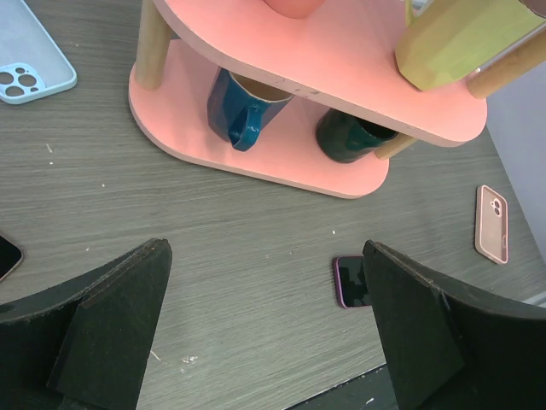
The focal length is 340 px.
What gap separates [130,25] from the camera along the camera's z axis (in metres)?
0.44

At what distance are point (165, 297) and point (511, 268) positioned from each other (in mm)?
631

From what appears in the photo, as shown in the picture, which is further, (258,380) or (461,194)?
(461,194)

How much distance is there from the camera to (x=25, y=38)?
14.80 inches

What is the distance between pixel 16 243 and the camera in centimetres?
31.8

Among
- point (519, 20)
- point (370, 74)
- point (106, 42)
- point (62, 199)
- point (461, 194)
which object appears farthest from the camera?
point (461, 194)

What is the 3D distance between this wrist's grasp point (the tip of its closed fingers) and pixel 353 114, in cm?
20.6

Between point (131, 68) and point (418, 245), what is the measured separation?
48.8 cm

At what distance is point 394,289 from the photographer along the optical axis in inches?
4.47

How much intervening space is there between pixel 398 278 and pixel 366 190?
402mm

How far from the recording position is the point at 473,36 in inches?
10.93

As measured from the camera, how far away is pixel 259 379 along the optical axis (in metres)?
0.37

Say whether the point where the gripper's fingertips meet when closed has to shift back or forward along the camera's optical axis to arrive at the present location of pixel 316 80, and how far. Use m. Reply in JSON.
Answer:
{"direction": "forward", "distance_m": 0.135}

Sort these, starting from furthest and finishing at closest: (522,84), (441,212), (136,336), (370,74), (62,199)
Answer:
1. (522,84)
2. (441,212)
3. (62,199)
4. (370,74)
5. (136,336)

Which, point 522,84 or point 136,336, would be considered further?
point 522,84

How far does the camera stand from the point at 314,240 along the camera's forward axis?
0.46 meters

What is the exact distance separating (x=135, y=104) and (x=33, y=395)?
0.37 meters

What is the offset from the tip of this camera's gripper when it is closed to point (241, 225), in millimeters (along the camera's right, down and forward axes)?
(-37, 6, 274)

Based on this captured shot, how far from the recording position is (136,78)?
38.7cm

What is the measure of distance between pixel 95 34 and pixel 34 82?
10.3cm

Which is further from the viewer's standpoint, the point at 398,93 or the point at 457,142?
the point at 457,142

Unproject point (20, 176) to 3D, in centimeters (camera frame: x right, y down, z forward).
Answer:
(-25.8, -3.1, 33.7)

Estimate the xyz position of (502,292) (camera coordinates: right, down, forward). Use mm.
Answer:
(412, 155, 598)

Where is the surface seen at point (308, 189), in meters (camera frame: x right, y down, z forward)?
(0.048, -0.025, 0.468)

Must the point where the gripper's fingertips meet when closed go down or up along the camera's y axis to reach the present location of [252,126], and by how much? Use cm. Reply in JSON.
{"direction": "up", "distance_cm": 9.5}

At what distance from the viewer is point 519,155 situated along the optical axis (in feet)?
2.43

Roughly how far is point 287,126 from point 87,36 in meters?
0.28
